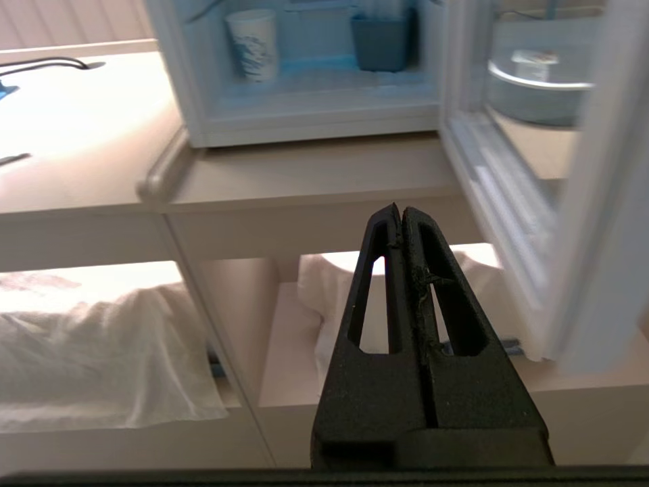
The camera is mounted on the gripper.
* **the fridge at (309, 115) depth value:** 59.0 cm.
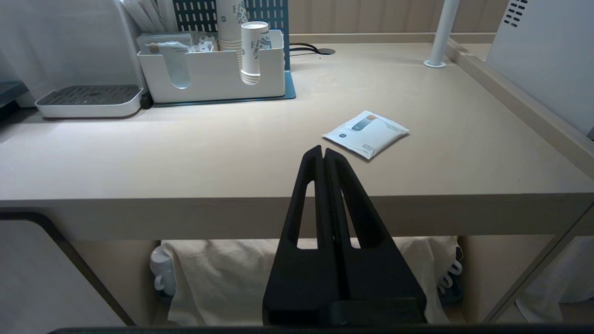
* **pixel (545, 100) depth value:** 56.3 cm.
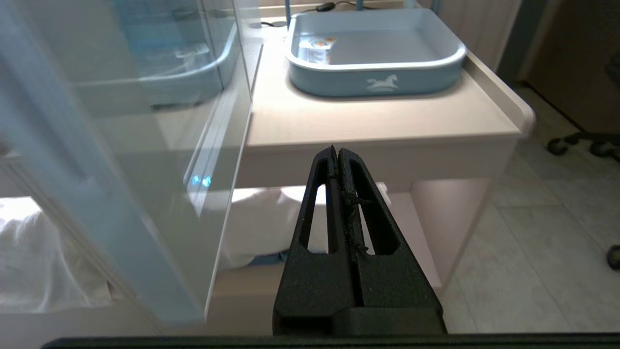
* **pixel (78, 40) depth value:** 13.8 cm.
